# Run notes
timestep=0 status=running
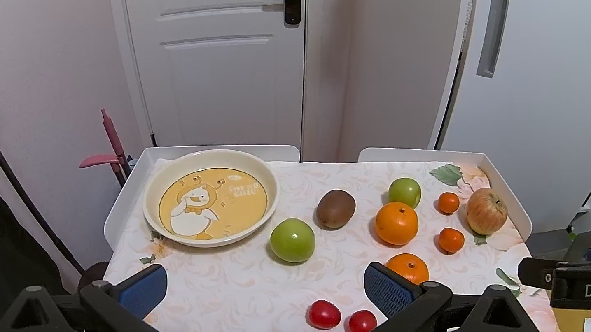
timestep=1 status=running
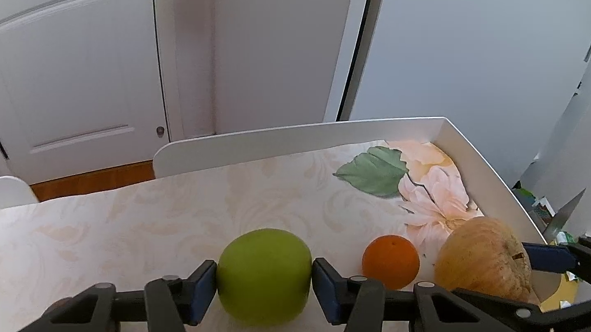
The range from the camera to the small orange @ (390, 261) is 17 centimeters.
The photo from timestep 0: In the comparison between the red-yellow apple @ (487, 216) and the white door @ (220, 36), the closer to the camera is the red-yellow apple.
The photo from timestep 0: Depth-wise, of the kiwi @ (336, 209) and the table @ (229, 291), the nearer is the table.
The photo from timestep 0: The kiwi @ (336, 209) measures 5 centimeters across.
